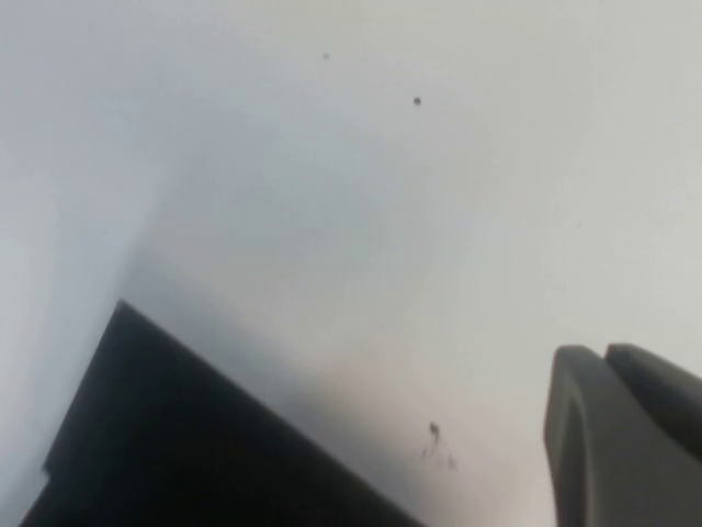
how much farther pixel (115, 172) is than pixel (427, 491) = 5.0 cm.
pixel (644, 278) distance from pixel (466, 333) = 6.5 cm.
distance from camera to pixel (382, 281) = 25.6 cm.
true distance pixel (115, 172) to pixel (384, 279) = 12.7 cm.
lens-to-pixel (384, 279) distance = 25.6 cm.
